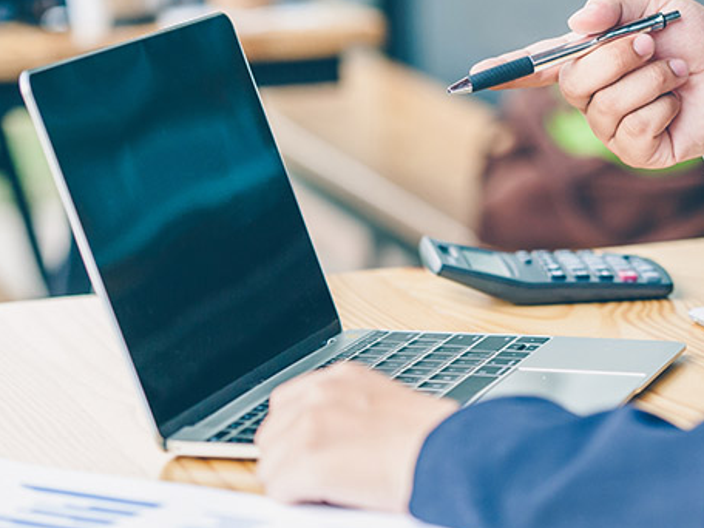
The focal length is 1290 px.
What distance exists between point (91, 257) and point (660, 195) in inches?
65.7

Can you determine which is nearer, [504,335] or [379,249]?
[504,335]

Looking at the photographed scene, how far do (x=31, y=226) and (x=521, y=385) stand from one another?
2.53 m

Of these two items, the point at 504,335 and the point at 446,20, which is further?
the point at 446,20

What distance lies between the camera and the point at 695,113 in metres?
1.00

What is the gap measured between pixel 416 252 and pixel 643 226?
1057 mm

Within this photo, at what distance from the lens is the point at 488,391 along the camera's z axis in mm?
774

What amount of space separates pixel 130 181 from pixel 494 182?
1787mm

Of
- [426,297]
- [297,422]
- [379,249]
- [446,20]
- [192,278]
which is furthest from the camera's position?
[446,20]

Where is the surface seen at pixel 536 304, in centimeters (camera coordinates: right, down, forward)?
(14, 3, 100)

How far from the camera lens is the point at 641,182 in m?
2.24

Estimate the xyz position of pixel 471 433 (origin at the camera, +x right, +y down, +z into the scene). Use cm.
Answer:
(6, 8, 62)

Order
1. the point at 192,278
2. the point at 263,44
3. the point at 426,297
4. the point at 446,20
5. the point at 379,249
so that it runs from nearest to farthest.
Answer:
the point at 192,278 < the point at 426,297 < the point at 263,44 < the point at 379,249 < the point at 446,20

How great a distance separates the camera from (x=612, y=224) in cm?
228

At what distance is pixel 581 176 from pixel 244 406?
1.64 m

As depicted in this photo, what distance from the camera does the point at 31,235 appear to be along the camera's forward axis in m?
3.15

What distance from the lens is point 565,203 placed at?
7.66ft

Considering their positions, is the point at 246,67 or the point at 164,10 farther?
the point at 164,10

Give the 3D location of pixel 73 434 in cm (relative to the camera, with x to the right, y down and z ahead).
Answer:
(-17, 10, 77)

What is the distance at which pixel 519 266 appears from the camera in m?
1.02

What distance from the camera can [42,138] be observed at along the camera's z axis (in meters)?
0.70

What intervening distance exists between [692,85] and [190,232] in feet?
1.44

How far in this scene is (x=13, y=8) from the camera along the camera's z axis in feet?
8.97
